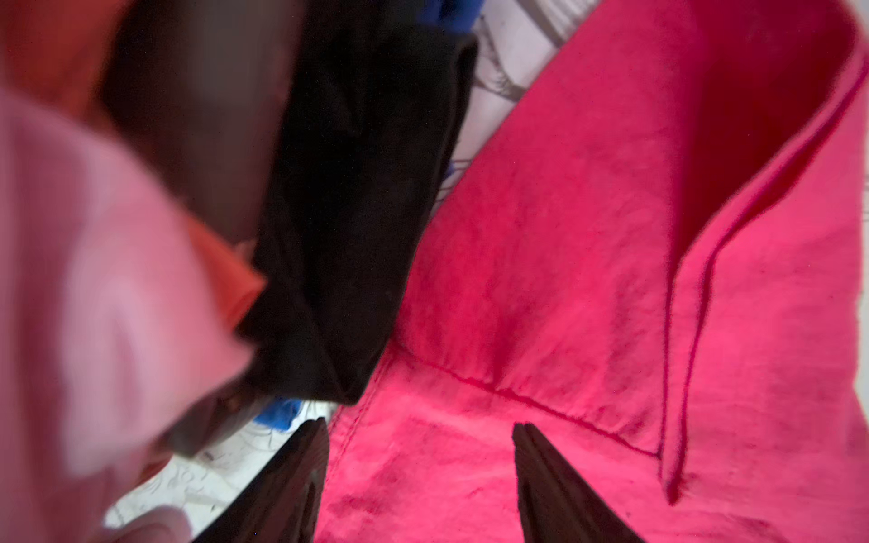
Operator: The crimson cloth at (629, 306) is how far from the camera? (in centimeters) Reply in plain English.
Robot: The range from the camera to the crimson cloth is 10.6 centimeters.
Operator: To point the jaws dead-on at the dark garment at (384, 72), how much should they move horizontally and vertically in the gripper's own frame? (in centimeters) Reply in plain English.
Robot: To center the dark garment at (384, 72) on the tool axis, the gripper moves 0.9 centimeters left and 9.4 centimeters up.
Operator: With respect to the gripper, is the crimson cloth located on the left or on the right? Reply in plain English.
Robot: For alignment with the crimson cloth, the direction of travel is right.
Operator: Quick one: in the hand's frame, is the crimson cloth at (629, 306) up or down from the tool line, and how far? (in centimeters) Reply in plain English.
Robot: For the arm to point straight at the crimson cloth at (629, 306), its up/down shift in the gripper's own frame is 2.8 centimeters up.
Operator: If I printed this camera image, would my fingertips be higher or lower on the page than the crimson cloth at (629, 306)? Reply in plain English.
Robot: In the camera image, the fingertips appear lower than the crimson cloth at (629, 306).
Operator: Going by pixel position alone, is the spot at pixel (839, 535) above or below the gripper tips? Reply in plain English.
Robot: In the shot, the spot at pixel (839, 535) is below the gripper tips.
